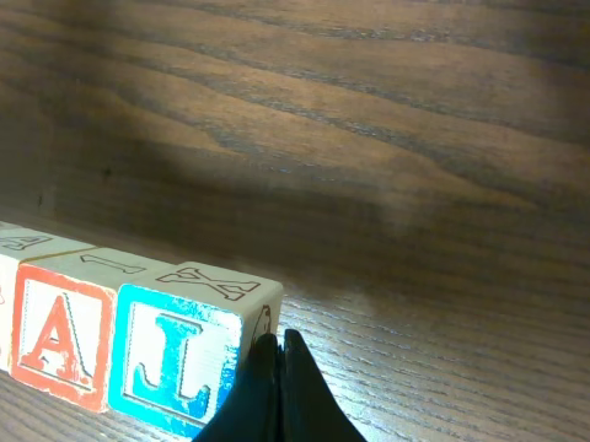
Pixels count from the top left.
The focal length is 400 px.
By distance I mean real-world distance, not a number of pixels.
If I drew a straight line from point column 344, row 37 to point column 183, row 189, how long would it be? From point column 344, row 37 to point column 183, row 189 it is 8.5cm.
Find the depth of point column 183, row 189. From where the picture was taken, point column 183, row 189 is about 16.0cm away.
Which is nearer to us in this shot, point column 321, row 403 or point column 5, row 402? Checking point column 321, row 403 against point column 5, row 402, the one with less depth is point column 321, row 403.
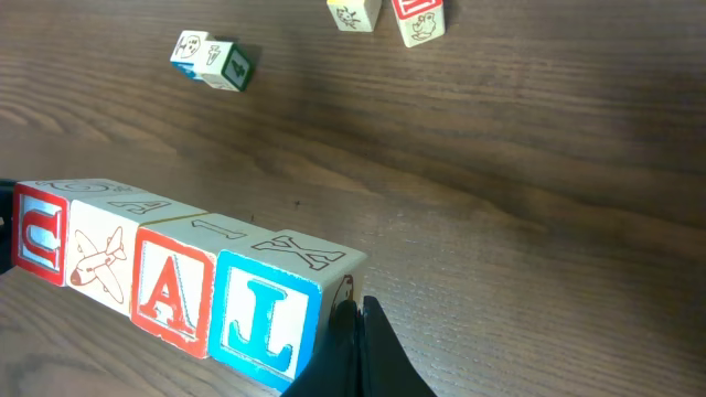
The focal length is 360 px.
If I drew a straight line from point column 164, row 303 to point column 64, row 147, how long would it be? From point column 164, row 303 to point column 64, row 147 it is 36.4cm.
Find the depth of point column 635, row 250. From where the picture was taken, point column 635, row 250 is about 19.2cm away.
Which is nearer to us in this shot, point column 105, row 186 or point column 164, row 303? Checking point column 105, row 186 against point column 164, row 303, the one with less depth is point column 164, row 303.
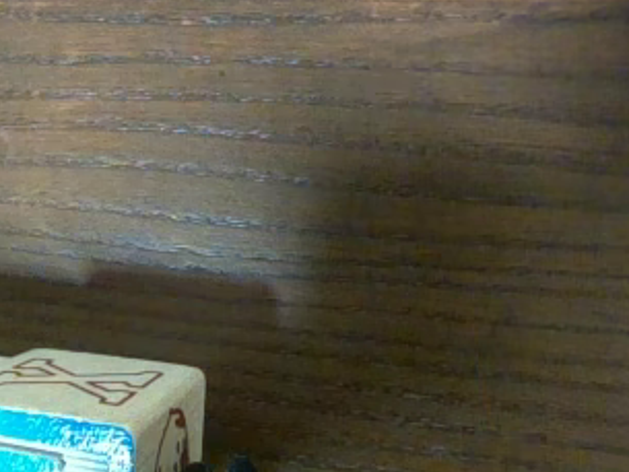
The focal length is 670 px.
If I drew a straight line from point column 436, row 118 to point column 399, row 77, how long would it be? From point column 436, row 118 to point column 399, row 77 it is 0.8cm.
Find the depth of point column 67, row 52. From where the picture was taken, point column 67, row 52 is about 10.1cm away.
